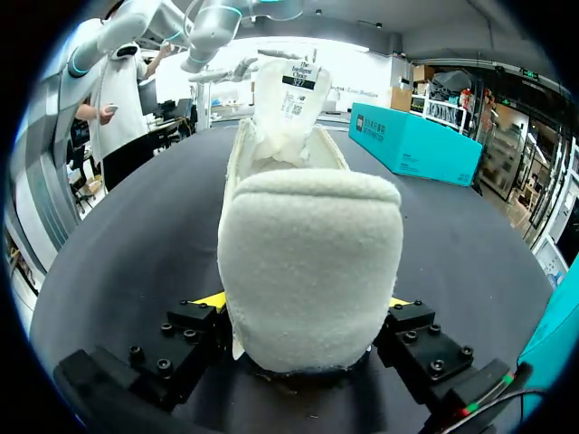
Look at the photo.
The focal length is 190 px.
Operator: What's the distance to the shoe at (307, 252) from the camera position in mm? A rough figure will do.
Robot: 54mm.
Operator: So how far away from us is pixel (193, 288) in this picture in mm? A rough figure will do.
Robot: 135mm.
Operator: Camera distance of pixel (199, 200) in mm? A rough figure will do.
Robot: 245mm.
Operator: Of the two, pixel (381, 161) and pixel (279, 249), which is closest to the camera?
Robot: Pixel (279, 249).
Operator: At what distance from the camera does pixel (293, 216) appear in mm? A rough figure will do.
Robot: 52mm.
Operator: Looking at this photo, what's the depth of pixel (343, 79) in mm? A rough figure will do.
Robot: 3127mm.
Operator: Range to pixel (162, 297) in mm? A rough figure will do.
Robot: 122mm.
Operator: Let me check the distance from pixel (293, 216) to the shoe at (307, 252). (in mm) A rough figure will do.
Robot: 11mm.
